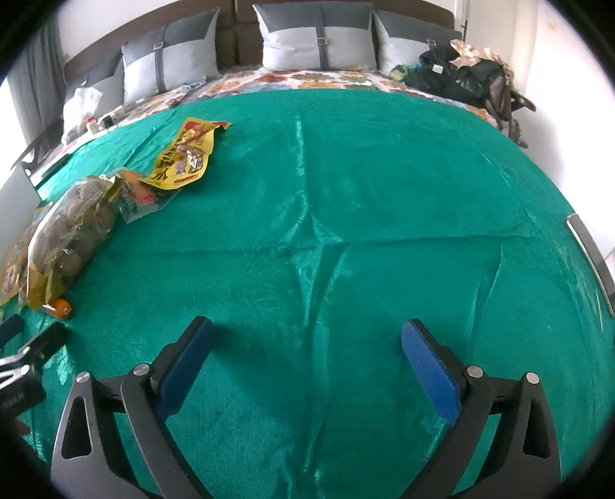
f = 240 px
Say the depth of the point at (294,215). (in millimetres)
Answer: 163 millimetres
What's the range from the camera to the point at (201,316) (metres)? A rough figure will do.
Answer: 0.11 metres
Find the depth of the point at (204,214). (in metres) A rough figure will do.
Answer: 0.17 metres
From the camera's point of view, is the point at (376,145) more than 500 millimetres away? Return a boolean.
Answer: false
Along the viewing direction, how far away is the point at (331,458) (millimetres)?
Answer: 77 millimetres
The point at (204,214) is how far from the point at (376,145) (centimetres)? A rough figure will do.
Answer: 19 centimetres
